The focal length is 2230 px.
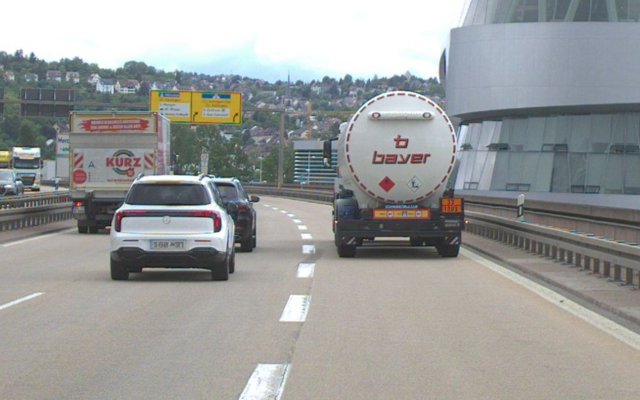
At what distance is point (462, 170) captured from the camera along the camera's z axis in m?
44.1

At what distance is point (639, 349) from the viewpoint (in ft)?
67.7

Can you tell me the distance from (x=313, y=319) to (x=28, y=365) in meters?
6.81

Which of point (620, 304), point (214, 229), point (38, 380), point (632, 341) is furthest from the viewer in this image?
point (214, 229)

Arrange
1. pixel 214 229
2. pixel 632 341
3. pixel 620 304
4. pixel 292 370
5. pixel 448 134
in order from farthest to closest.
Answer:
pixel 448 134
pixel 214 229
pixel 620 304
pixel 632 341
pixel 292 370

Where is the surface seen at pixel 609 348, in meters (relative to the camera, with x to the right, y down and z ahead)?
(2.68, 1.37, 20.69)

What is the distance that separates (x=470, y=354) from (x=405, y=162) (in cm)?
2444

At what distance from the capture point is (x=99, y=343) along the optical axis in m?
20.9

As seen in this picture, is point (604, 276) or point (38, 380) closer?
point (38, 380)

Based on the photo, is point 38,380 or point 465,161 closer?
point 38,380

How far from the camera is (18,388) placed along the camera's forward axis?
16476mm

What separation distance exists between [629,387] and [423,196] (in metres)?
27.5

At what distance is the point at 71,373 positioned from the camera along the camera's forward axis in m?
17.7

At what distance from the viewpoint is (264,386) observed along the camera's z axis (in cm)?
1683

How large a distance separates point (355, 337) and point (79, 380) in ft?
17.2

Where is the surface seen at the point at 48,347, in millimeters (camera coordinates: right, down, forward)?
(-2459, 1329, 20111)

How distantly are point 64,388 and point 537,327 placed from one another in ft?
27.1

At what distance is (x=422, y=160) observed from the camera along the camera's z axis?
4411cm

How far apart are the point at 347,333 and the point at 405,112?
71.6 ft

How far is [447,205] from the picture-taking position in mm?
44028

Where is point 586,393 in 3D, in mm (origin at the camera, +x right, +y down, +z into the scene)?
(1949, 1409, 16295)

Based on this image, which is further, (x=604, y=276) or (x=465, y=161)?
(x=465, y=161)

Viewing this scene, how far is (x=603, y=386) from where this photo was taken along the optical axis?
1690cm
